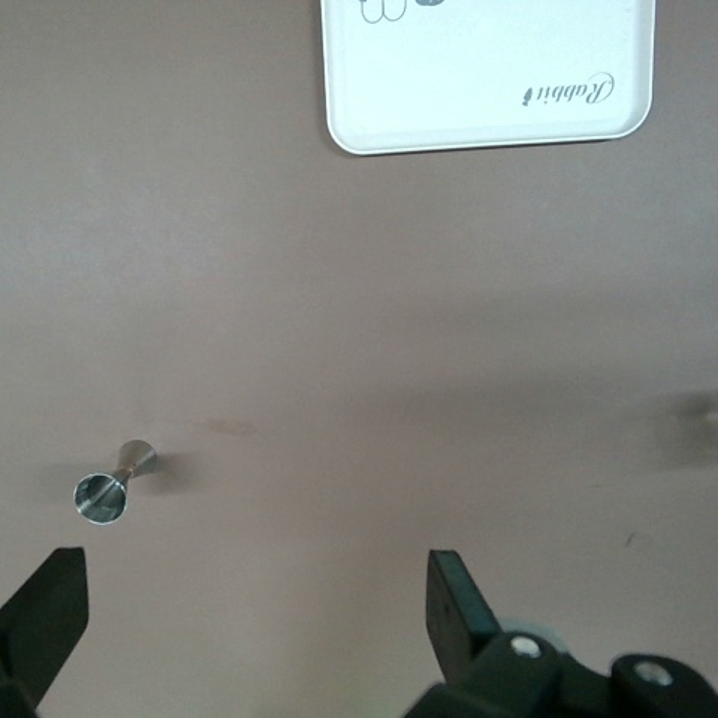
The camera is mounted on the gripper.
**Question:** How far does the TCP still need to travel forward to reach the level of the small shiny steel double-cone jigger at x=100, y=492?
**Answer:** 35.1 cm

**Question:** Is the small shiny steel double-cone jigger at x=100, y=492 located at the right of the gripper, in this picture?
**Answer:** Nope

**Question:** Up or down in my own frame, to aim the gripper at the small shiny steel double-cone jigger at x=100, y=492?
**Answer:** Down

